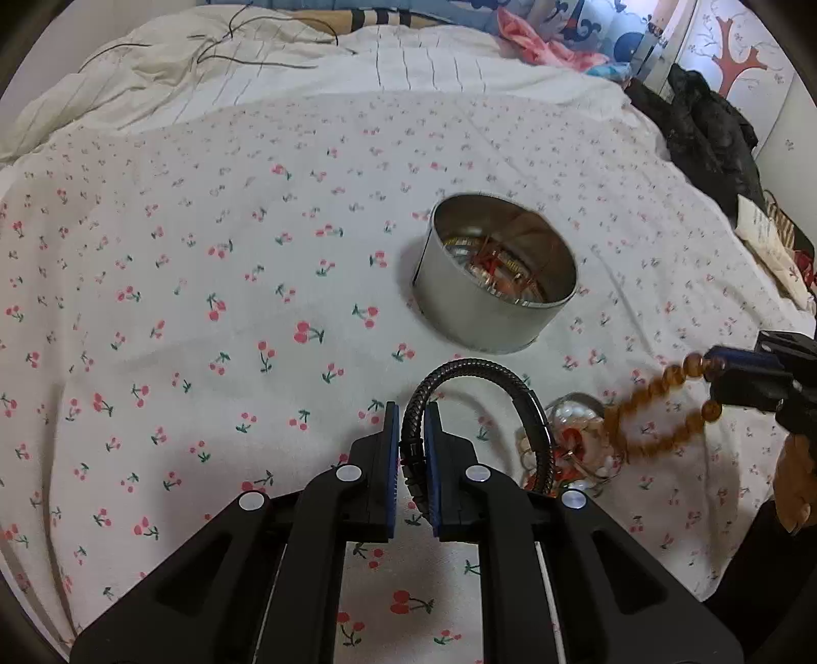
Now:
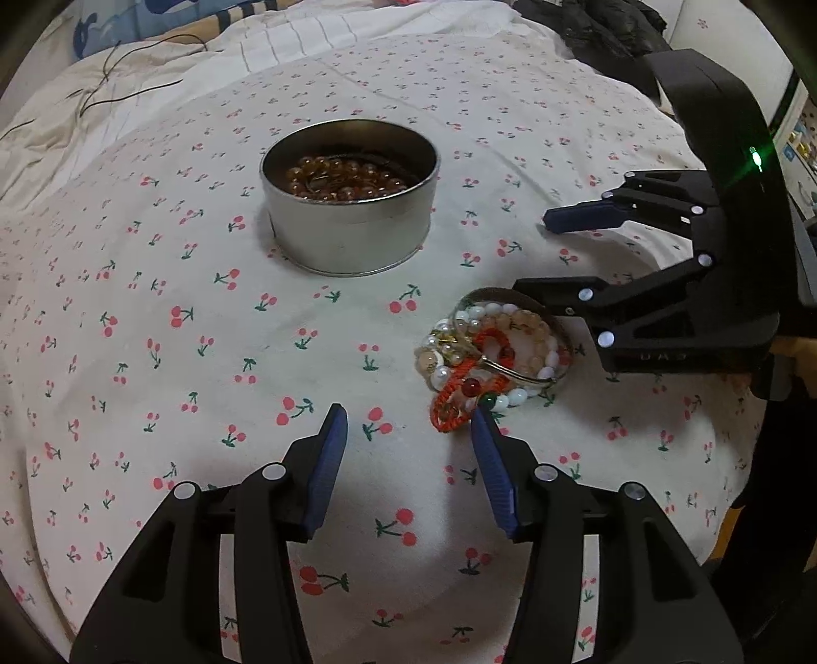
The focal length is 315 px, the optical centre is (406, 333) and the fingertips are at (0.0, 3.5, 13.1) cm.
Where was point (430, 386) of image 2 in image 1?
[522, 464]
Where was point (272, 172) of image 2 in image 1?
[443, 235]
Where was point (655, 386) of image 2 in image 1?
[671, 499]
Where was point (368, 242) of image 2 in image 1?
[504, 329]
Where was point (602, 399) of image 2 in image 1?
[633, 501]
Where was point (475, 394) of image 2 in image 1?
[557, 479]
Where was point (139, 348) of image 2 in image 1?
[248, 346]
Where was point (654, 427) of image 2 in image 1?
[662, 529]
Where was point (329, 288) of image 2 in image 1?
[460, 357]
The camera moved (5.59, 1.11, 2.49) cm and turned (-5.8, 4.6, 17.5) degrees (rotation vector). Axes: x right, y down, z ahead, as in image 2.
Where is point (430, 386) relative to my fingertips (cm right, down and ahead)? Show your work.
Match in image 1: (522, 464)
Lens distortion: too large to triangulate
Depth by eye ≈ 13.6 cm
Right of the camera = (x - centre x) × depth / focal length = (430 - 406) × 13.6 / 315 = 1.0 cm
Down from the camera = (y - centre y) × depth / focal length = (386 - 333) × 13.6 / 315 = 2.3 cm
From the fingertips = (right, down, depth) - fingertips = (1.0, 2.3, 13.6) - (0.0, 3.5, 13.1) = (1.0, -1.2, 0.5) cm
Is that point where the fingertips would close? maybe
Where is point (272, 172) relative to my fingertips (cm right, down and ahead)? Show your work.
Match in image 1: (443, 235)
Lens distortion: too large to triangulate
Depth by eye ≈ 14.2 cm
Right of the camera ≈ -7.1 cm
Down from the camera ≈ -8.6 cm
From the fingertips = (right, down, depth) - fingertips = (-7.1, -8.6, 14.2) - (0.0, 3.5, 13.1) = (-7.1, -12.1, 1.1) cm
Is that point where the fingertips would close? no
